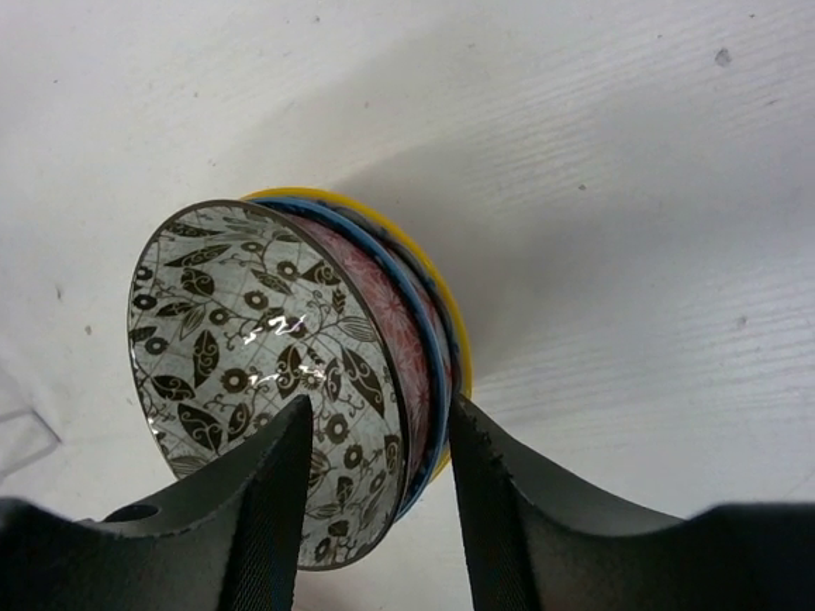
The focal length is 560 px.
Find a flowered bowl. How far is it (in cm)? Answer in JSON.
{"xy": [239, 307], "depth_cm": 19.7}
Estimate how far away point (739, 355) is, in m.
0.185
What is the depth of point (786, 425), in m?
0.185
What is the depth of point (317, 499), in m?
0.184
